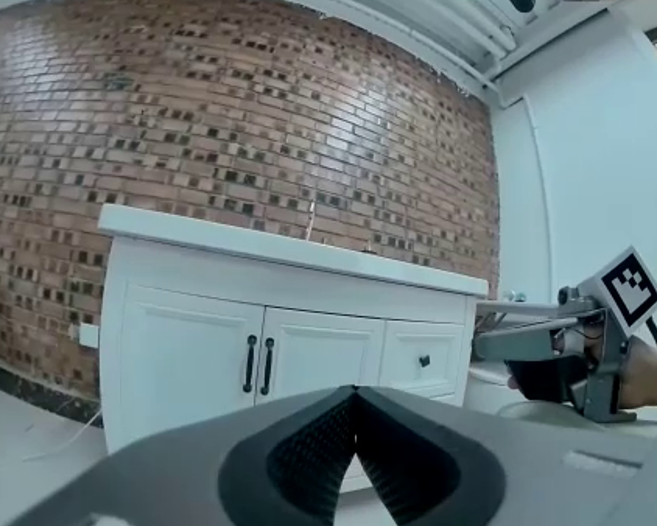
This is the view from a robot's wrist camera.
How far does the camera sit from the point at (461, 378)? The z-distance from the camera to the point at (461, 378) is 63.3 cm.
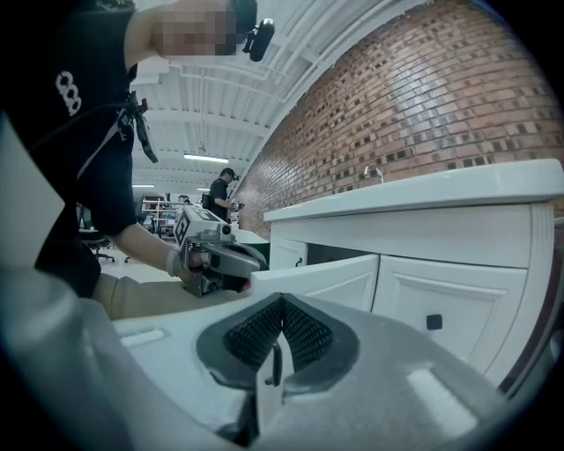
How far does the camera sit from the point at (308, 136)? The z-distance from the camera to the point at (308, 136) is 126.0 cm.
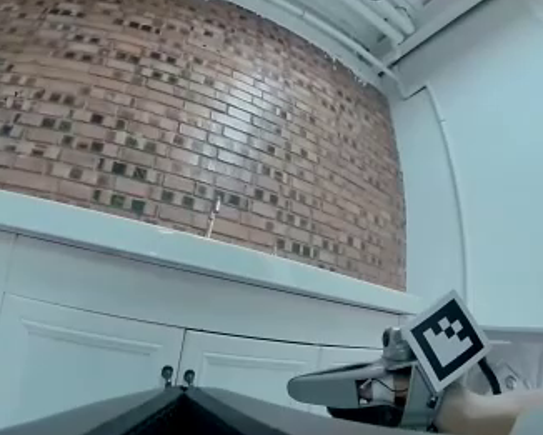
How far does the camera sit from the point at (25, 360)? The z-distance from the camera to the point at (25, 360) is 20.0 cm.
